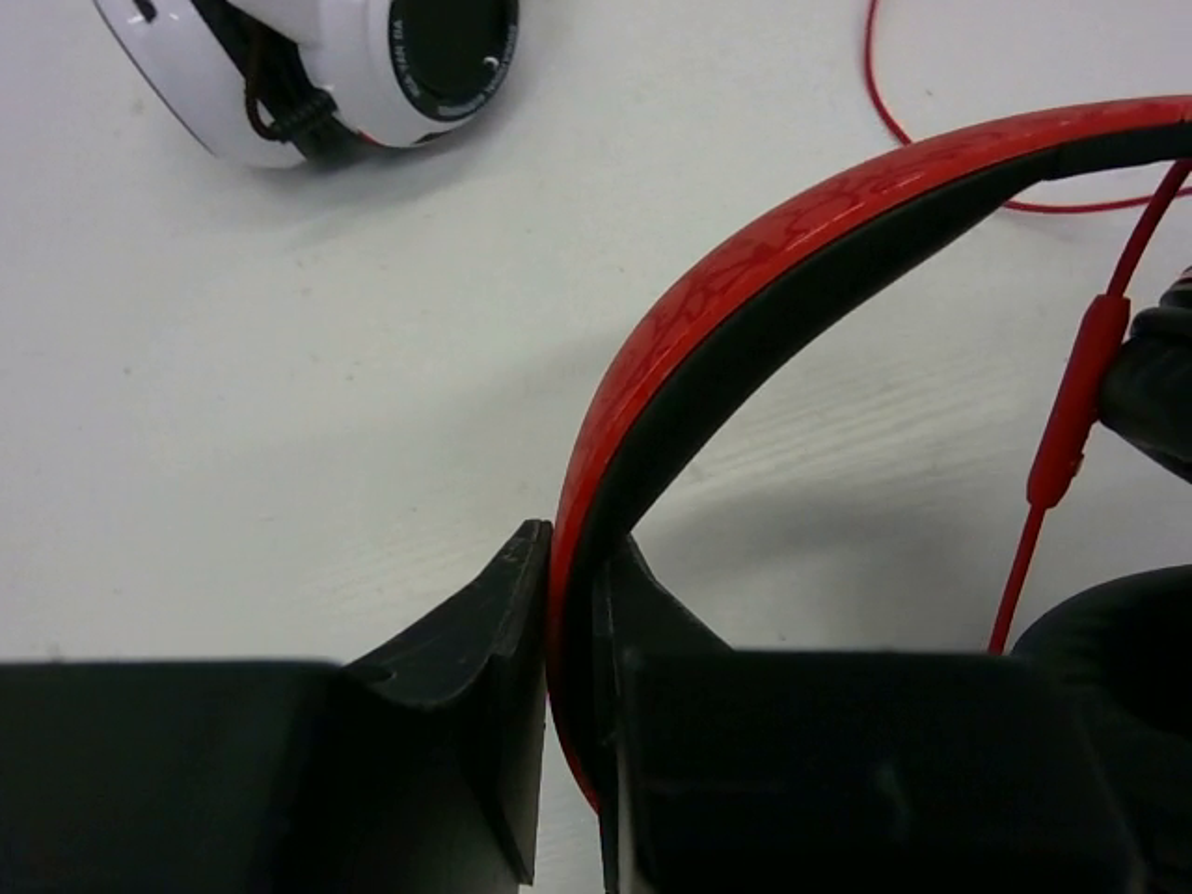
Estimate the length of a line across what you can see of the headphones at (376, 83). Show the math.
Actual size ≈ 12.4 cm
Edge pixels: (149, 83), (501, 83)
Size in pixels = 501 − 149 = 352 px
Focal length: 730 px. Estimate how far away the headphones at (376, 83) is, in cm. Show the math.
Depth = focal length × actual size / size in pixels = 730 × 12.4 / 352 = 25.7 cm
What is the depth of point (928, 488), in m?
0.260
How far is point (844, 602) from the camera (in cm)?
25.5
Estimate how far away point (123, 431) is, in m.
0.303
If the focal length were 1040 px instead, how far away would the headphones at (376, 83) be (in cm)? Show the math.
Depth = focal length × actual size / size in pixels = 1040 × 12.4 / 352 = 36.6 cm
